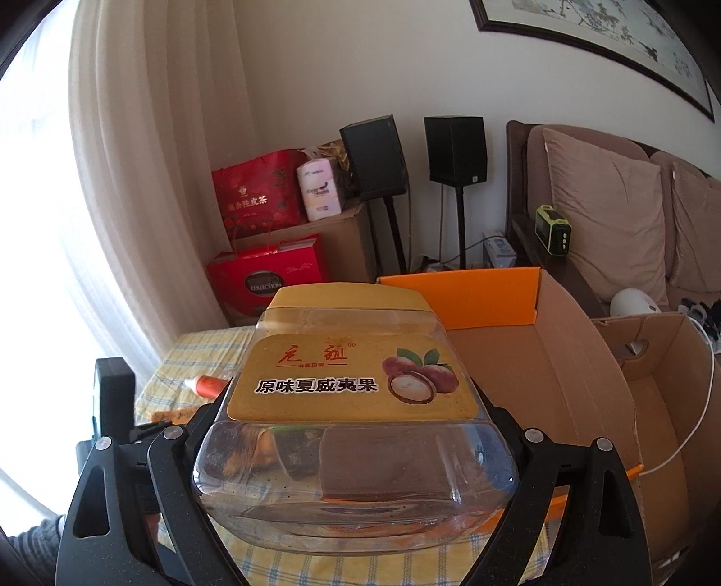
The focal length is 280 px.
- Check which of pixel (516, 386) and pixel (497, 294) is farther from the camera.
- Pixel (497, 294).
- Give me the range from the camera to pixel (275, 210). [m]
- 0.678 m.
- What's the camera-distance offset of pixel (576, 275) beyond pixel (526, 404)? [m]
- 0.204 m.
